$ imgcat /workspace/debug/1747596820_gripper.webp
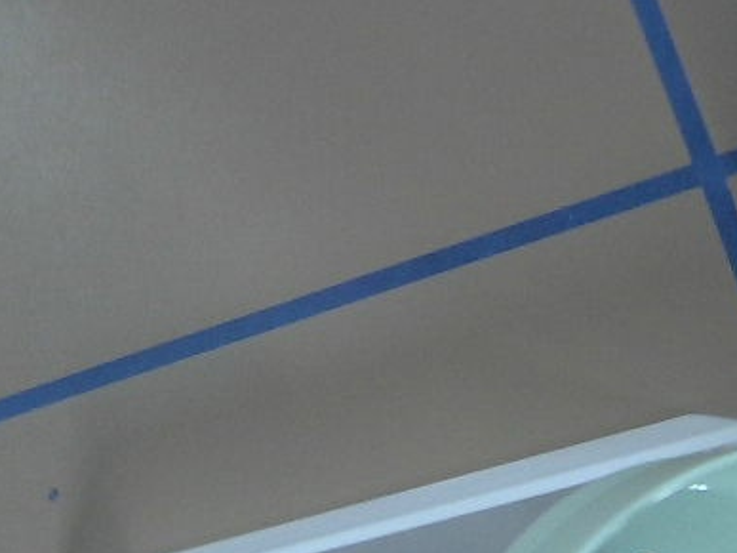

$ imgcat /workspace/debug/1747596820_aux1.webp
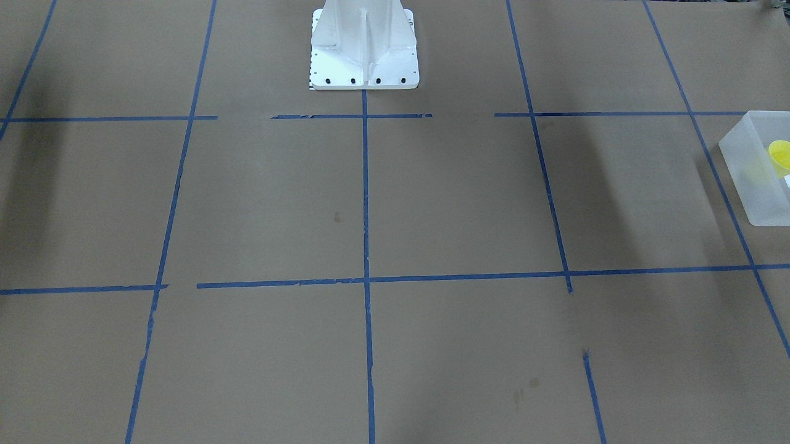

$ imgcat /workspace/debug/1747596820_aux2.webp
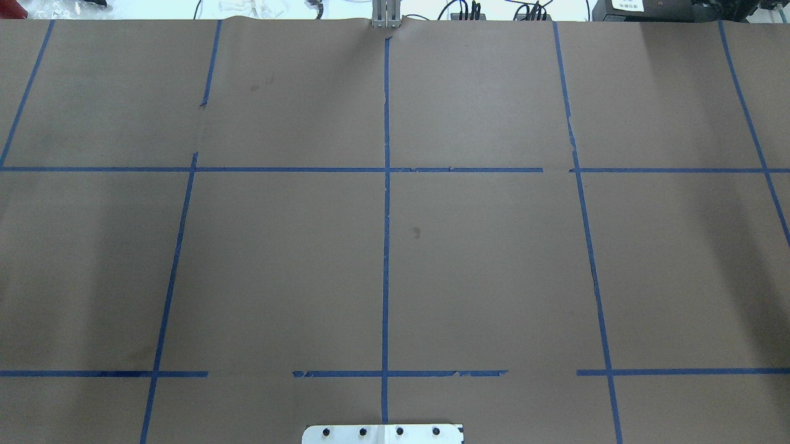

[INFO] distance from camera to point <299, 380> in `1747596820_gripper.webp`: 38.7 centimetres.
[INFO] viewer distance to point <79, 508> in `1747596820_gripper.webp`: 40.5 centimetres.
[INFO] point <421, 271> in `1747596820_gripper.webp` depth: 37.8 centimetres.
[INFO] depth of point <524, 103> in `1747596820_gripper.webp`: 37.1 centimetres.
